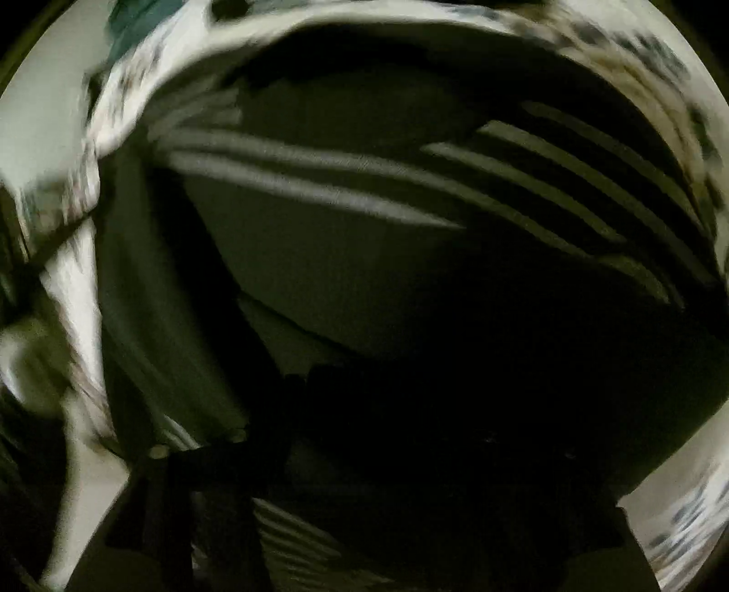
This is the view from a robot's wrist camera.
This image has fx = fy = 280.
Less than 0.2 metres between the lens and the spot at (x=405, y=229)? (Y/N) Y
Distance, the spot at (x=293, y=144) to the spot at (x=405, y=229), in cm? 6.4 centimetres
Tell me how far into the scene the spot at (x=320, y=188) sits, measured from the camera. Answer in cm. 10.2 centimetres
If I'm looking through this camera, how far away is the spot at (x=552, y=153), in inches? 2.7 inches
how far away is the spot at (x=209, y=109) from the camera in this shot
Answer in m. 0.122 metres
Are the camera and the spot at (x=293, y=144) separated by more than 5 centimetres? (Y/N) Y
